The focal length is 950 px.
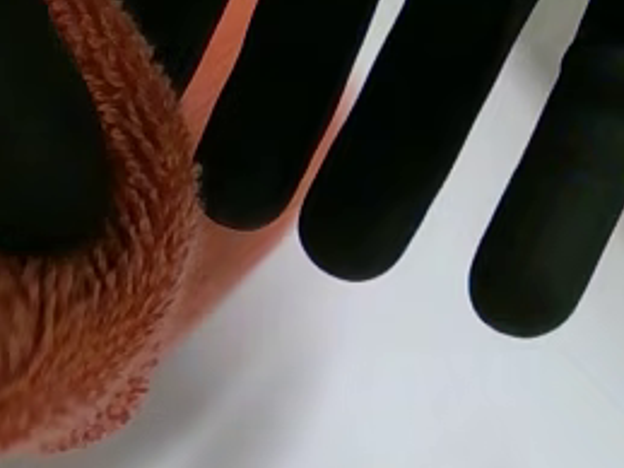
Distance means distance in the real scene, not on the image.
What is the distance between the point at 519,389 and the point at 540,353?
3.9cm

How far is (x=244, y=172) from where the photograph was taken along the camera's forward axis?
14.5cm

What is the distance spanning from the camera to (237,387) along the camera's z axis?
0.213m

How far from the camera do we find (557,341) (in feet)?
1.252

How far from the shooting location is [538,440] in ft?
1.027

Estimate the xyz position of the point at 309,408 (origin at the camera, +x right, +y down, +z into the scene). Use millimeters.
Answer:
(-1, 43, 230)

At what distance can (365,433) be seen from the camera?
241mm

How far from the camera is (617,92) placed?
0.132 m

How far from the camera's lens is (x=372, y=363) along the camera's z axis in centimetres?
26.2

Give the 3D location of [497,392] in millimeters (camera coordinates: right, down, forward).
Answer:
(60, 51, 311)

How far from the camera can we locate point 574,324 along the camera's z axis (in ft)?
1.349

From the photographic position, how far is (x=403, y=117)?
146 millimetres

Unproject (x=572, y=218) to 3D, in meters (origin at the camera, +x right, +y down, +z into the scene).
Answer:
(0.035, -0.002, 0.133)
